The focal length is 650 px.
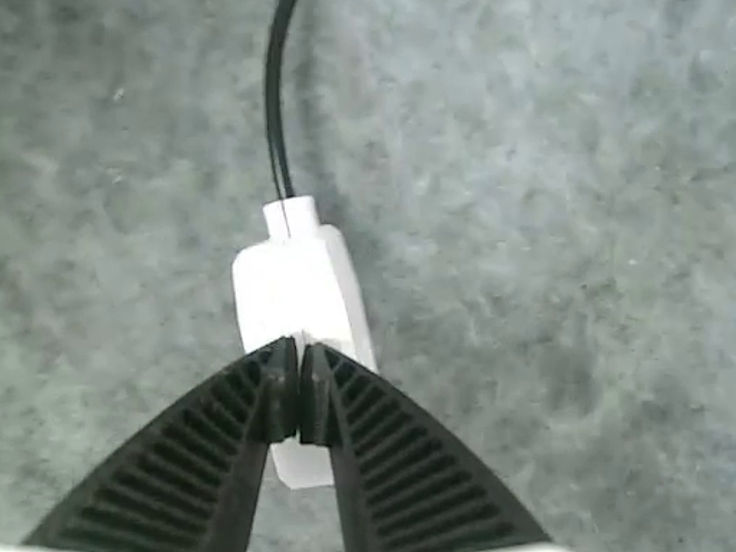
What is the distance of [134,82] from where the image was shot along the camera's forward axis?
0.14 metres

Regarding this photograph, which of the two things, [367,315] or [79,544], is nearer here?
[79,544]

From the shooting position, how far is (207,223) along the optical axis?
144 mm

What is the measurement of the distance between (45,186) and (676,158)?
0.15 m

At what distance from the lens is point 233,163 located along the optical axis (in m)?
0.14

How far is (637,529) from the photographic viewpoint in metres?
0.17

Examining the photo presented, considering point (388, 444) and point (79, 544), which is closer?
point (79, 544)

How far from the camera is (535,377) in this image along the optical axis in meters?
0.16

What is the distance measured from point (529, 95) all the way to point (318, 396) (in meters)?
0.09

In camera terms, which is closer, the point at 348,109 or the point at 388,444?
the point at 388,444

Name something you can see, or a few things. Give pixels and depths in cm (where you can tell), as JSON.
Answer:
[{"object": "black cord", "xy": [269, 72]}, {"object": "white connector block", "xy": [286, 270], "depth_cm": 13.3}]

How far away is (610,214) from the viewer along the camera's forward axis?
0.16m

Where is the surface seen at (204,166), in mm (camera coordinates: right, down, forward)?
(-36, -24, 142)

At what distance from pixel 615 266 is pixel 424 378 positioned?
5.4 centimetres

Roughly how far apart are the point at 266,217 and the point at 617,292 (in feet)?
0.28

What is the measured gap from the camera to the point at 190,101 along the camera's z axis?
139 millimetres

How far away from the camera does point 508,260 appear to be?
0.515ft

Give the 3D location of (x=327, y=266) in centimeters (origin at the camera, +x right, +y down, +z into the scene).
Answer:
(-0.8, -0.2, 13.3)
